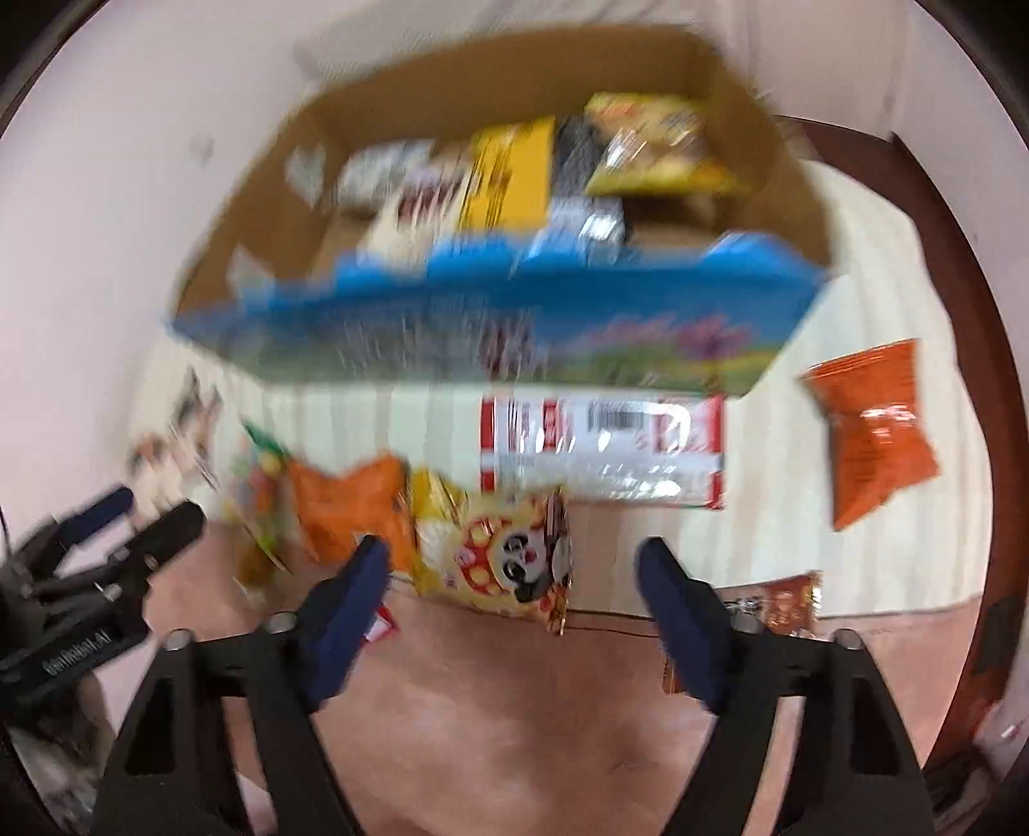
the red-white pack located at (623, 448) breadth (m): 0.061
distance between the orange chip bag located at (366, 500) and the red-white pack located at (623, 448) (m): 0.163
